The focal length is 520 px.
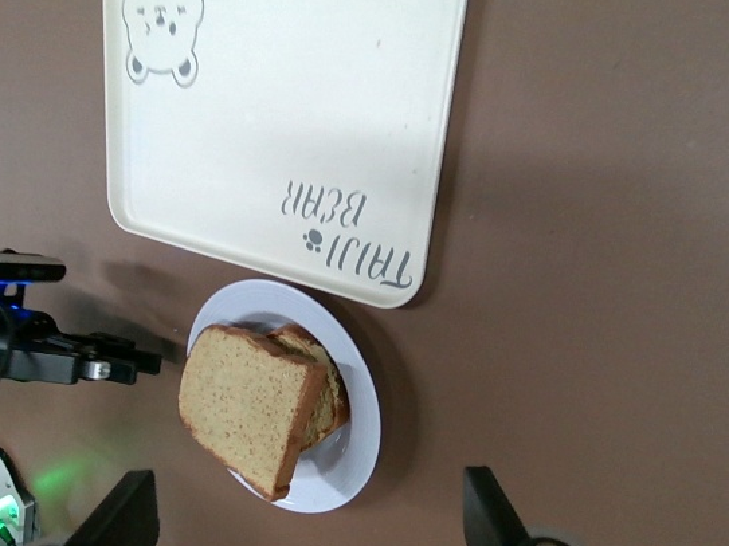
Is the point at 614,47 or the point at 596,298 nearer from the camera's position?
the point at 614,47

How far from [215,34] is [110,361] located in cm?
32.3

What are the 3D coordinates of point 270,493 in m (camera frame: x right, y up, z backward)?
(-0.074, -0.172, -0.398)

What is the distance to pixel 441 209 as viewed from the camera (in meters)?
0.386

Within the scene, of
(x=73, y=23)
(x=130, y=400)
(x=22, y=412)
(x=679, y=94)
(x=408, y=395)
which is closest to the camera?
(x=679, y=94)

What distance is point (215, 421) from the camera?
1.437ft

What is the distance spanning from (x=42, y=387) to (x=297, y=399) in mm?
556

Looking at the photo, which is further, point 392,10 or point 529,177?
point 392,10

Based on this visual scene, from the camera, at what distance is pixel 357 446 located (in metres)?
0.426

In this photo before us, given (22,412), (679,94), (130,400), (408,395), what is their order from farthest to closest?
(22,412) → (130,400) → (408,395) → (679,94)

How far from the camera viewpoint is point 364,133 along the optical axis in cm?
40.3

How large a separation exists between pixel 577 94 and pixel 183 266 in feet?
1.306

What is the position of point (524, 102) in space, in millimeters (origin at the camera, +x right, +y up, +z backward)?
(104, 111, -344)

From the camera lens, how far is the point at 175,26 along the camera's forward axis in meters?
0.483

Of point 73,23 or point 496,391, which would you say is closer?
point 496,391

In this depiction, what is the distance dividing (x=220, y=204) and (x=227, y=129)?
0.070 m

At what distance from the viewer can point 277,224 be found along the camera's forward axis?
46.2cm

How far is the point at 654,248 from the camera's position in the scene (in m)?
0.321

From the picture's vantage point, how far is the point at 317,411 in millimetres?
433

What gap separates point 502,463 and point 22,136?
2.245 ft

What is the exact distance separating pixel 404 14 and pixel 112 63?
1.094 feet

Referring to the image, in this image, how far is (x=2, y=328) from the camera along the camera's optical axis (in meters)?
0.455

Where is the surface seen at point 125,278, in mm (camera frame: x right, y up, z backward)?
(-278, -6, -592)
